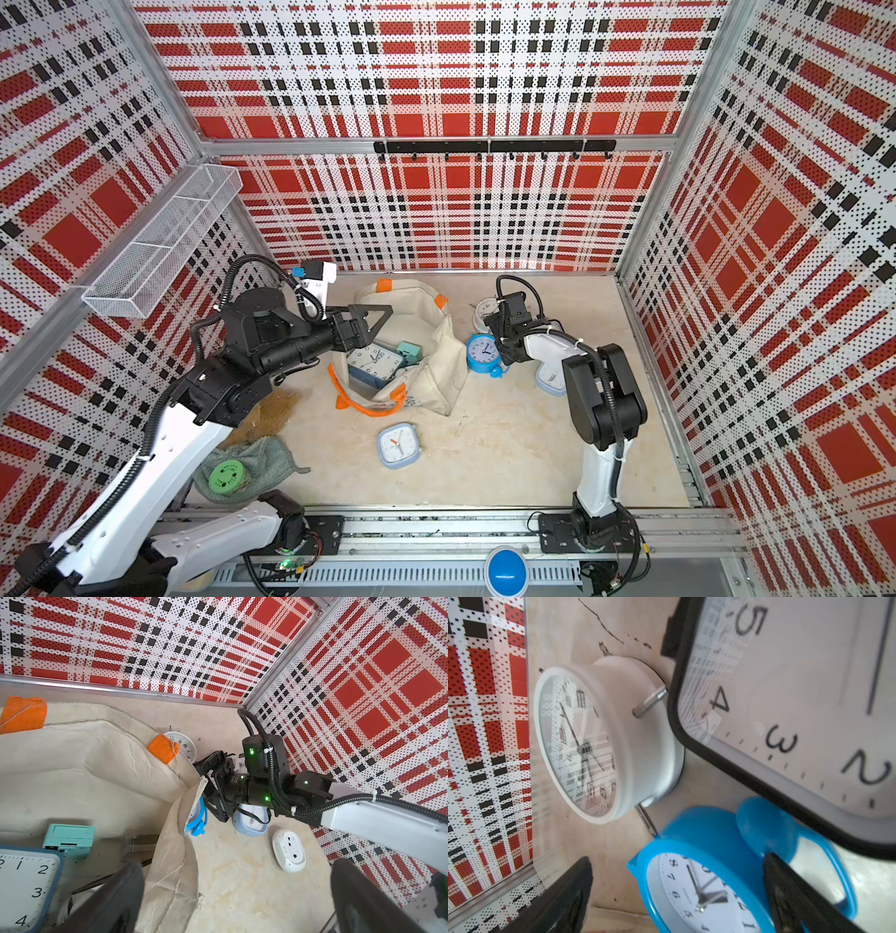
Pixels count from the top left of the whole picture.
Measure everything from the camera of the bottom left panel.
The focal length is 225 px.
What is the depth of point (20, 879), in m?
0.300
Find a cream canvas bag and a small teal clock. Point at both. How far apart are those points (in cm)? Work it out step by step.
Cream canvas bag: at (52, 772), depth ≈ 32.0 cm
Small teal clock: at (69, 839), depth ≈ 32.9 cm
Difference in the image plane ≈ 9.5 cm
Depth difference = 32.9 − 32.0 = 0.9 cm
Total distance = √(difference in the image plane² + depth difference²) = √(9.5² + 0.9²) = 9.5 cm
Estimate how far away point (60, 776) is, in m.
0.333
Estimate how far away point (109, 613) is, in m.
0.493
